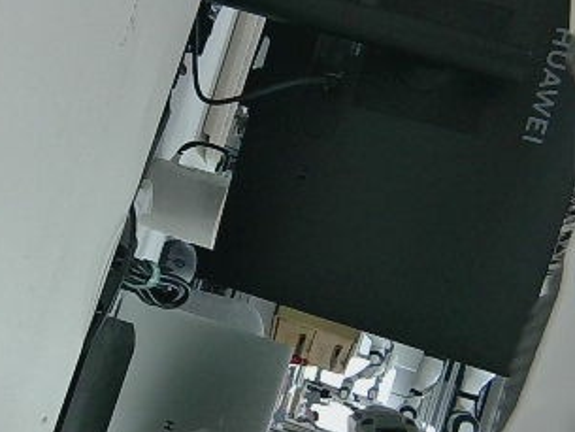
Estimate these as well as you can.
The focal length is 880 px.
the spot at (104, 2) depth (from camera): 474mm
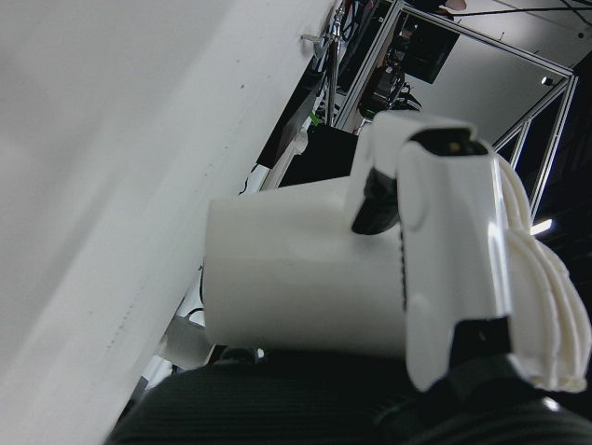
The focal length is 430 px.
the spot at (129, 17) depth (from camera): 200mm
